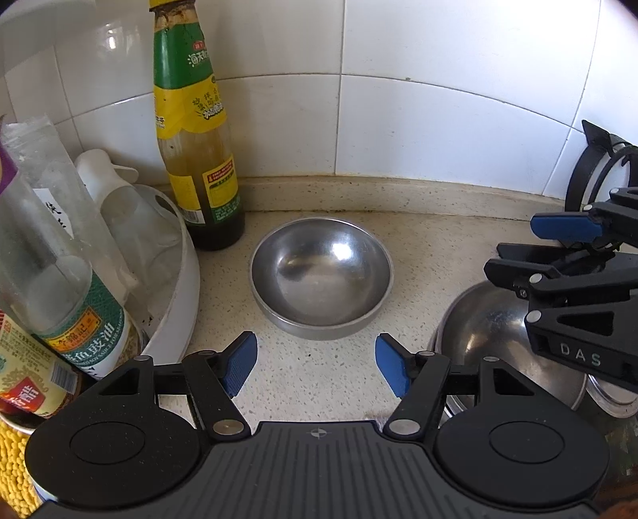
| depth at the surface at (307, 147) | 302 mm |
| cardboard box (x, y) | can't see any cardboard box |
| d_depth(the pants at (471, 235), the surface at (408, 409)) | not visible |
